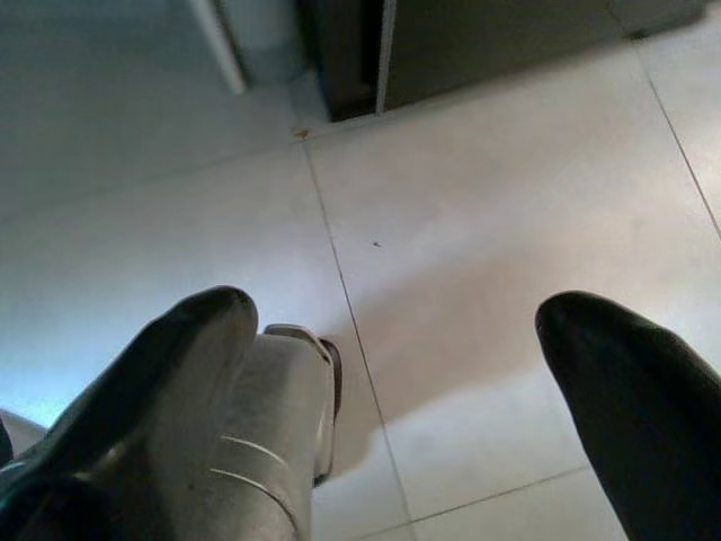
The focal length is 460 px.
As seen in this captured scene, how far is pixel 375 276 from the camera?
640mm

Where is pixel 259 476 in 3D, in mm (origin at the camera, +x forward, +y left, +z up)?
(157, 35, -72)

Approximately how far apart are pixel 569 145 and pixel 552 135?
0.029 m

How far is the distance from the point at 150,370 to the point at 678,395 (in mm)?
75

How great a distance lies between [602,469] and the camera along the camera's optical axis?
83 mm

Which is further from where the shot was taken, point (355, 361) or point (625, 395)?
point (355, 361)

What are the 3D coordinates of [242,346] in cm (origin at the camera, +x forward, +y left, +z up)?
(9.8, 2.5, -1.7)

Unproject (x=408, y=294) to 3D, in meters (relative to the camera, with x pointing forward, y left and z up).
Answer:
(0.635, -0.067, -0.038)

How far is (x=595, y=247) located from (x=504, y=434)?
290 millimetres

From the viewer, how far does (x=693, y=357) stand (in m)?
0.070

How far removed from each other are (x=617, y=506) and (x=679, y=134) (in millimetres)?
766

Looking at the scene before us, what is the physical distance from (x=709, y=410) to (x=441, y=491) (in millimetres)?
608

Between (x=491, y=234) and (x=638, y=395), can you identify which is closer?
(x=638, y=395)

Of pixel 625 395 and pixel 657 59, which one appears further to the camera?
pixel 657 59

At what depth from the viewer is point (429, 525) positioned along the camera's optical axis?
59.2 centimetres

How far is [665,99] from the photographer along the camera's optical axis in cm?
68.0

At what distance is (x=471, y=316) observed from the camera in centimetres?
62.9

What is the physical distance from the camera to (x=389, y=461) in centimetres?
60.6

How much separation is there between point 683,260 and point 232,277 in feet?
2.095

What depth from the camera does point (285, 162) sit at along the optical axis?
26.60 inches

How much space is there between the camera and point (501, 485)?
1.966 feet
